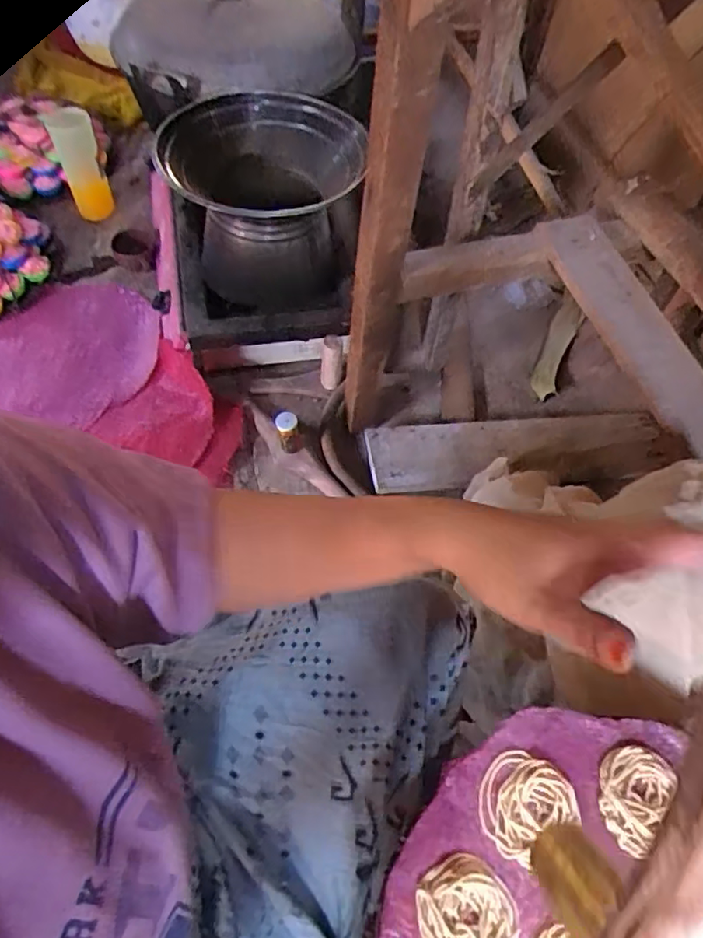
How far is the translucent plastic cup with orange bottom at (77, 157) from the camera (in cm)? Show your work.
Opposite edges: (60, 107), (106, 219)
Actual size ≈ 25.4 cm
Size in pixels = √((106 - 60)² + (219 - 107)²) = 121 px
Focal length ≈ 600 px
Distance from the camera = focal length × actual size / size in pixels = 600 × 25.4 / 121 = 126.0 cm
